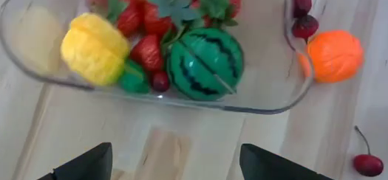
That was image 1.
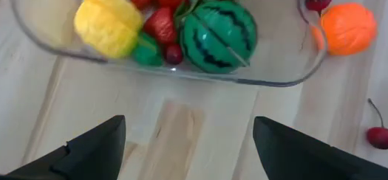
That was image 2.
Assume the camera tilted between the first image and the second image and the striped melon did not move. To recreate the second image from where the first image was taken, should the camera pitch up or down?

down

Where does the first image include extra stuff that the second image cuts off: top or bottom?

top

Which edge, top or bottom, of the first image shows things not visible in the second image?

top

